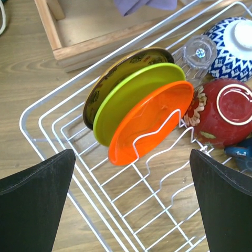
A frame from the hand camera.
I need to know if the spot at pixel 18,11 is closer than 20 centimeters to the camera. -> No
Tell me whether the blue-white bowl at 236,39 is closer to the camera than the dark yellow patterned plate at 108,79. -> No
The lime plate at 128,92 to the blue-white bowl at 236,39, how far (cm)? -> About 19.1 centimeters
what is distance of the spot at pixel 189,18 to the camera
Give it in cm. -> About 32.9 centimeters
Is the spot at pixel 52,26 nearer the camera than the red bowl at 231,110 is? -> No
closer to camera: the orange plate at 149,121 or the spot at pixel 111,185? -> The orange plate at 149,121
